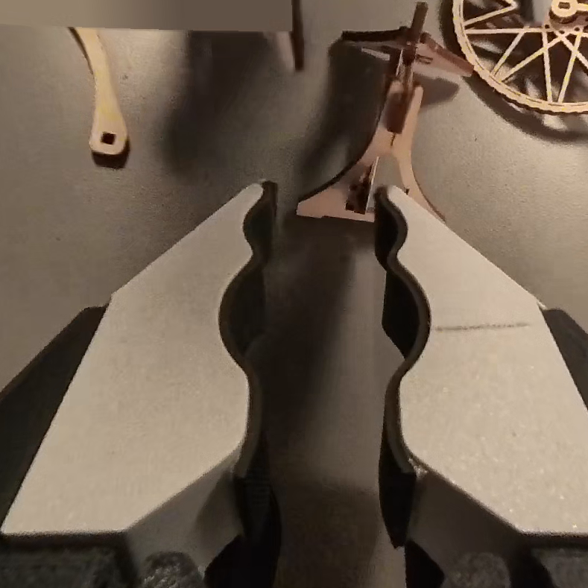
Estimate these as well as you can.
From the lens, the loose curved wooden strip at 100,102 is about 158 mm away.
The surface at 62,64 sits 163 mm from the camera.
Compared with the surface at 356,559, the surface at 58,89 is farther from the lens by 21 mm.
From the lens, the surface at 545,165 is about 170 mm away.
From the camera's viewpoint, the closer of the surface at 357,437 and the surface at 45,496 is the surface at 45,496.
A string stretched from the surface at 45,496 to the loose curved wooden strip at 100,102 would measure 116 mm.
